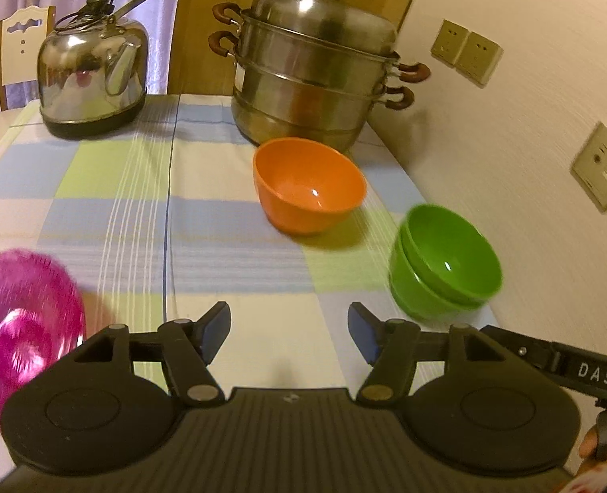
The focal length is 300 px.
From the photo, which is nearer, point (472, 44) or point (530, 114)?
point (530, 114)

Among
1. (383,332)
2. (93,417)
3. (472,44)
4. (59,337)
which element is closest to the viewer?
(93,417)

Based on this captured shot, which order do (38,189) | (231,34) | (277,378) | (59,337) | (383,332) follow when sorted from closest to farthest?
(383,332)
(59,337)
(277,378)
(38,189)
(231,34)

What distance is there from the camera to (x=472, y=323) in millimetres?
377

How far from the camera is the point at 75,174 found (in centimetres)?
33.6

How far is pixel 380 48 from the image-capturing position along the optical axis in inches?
14.57

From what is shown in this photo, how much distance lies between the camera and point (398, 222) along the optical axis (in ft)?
1.55

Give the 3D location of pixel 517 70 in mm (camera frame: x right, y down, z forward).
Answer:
(347, -272, 316)

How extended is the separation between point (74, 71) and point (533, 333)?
812mm

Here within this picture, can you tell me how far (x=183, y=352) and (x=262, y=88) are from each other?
0.43 metres

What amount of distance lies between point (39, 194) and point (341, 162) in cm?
44.6

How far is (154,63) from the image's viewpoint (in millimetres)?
489

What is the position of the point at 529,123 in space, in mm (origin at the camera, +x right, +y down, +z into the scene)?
(344, -180, 323)

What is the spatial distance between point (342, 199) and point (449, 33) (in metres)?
0.42

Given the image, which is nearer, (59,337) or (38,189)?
(59,337)

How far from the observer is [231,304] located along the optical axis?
0.993ft

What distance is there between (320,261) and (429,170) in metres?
0.33

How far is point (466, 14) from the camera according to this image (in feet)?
1.22

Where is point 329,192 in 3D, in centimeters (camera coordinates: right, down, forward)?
(3.7, -7.7, 41.7)

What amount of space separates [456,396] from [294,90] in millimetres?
432

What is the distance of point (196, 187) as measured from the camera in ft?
1.29

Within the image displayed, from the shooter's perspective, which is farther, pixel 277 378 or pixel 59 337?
pixel 277 378

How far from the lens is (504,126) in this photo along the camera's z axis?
368 mm
